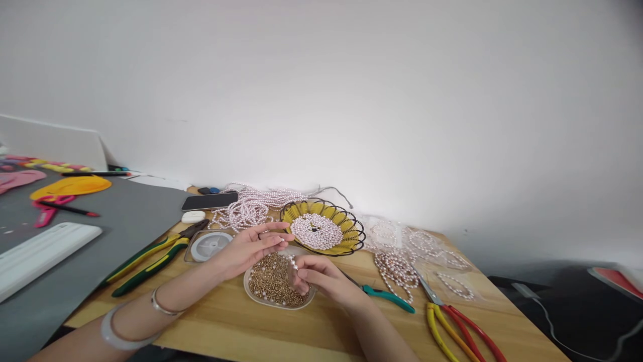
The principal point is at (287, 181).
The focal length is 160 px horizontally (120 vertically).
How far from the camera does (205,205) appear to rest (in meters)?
1.00

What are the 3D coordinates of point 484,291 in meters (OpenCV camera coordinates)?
(0.451, 0.333, 0.358)

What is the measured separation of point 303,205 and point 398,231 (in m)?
0.29

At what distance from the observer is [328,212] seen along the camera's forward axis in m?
0.48

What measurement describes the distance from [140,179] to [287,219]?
1.710 feet

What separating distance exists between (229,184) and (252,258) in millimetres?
338

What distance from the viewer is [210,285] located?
230 mm

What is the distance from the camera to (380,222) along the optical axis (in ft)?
1.59

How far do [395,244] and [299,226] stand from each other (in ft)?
0.88

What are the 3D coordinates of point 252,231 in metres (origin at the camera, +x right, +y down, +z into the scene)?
(-0.063, 0.119, 0.284)

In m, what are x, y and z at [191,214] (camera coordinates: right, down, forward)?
(-0.245, 0.111, 0.400)

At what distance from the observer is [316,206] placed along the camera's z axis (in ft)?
1.59

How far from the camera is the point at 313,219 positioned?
1.493 ft

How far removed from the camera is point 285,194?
0.48 m

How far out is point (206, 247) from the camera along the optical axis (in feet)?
1.08

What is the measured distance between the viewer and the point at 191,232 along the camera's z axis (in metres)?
0.36

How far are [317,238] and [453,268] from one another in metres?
0.37
